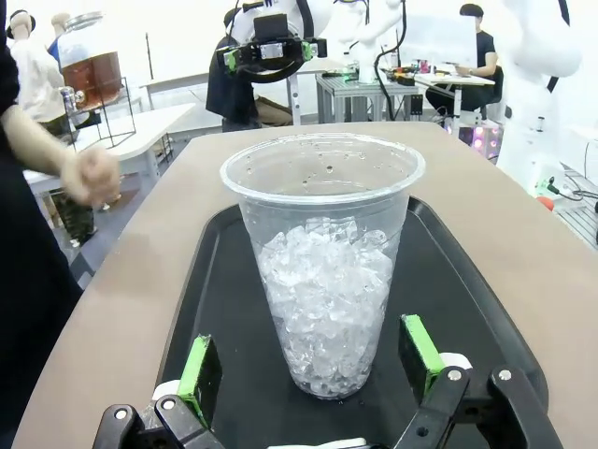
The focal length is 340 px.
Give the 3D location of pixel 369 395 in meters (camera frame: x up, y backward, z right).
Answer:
(-0.104, -0.211, 0.043)

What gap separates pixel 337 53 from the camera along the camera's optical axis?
2.79 m

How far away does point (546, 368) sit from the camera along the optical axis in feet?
0.68

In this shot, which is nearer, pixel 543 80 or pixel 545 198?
pixel 545 198

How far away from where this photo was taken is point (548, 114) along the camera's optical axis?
0.56m

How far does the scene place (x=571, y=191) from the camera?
0.66 metres

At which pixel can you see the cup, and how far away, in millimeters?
(322,271), 141 millimeters

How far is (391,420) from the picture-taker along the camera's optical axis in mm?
193

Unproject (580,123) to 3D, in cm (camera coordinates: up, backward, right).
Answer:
(107.2, -217.0, 246.6)

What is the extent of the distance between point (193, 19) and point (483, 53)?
299.4cm

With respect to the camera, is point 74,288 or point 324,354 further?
point 74,288

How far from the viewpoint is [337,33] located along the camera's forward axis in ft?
8.78

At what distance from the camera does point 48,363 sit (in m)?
0.22

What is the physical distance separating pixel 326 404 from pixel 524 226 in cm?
33.6

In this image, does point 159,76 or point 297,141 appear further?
point 159,76

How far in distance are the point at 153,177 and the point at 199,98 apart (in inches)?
109.94

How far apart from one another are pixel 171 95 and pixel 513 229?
11.977ft

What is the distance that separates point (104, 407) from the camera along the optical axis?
0.20 meters
